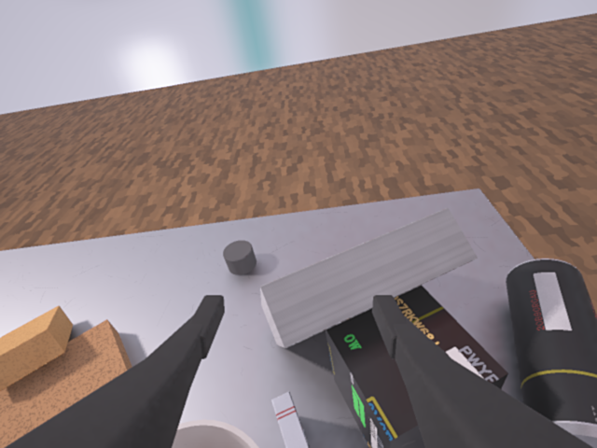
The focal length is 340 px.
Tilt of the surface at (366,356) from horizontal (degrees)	0
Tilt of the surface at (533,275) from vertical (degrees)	57
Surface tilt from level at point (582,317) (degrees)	18
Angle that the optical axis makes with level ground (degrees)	38
